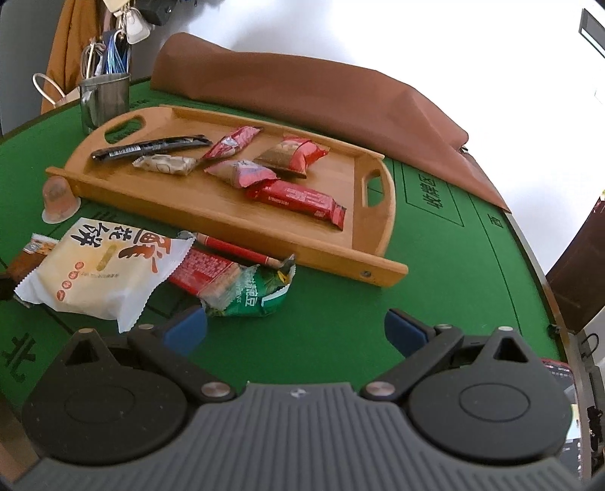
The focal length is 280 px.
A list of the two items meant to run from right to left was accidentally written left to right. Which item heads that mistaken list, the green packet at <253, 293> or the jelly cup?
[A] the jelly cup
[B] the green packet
[A] the jelly cup

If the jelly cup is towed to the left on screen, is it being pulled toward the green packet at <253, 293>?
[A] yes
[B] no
[B] no

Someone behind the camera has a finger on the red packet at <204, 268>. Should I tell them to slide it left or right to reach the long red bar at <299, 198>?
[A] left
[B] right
[B] right

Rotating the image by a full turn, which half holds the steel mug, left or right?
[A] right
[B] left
[B] left

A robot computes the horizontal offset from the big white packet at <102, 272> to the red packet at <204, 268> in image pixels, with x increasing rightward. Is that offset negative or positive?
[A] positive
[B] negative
[A] positive

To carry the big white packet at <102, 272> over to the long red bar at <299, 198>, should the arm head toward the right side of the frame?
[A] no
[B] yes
[B] yes

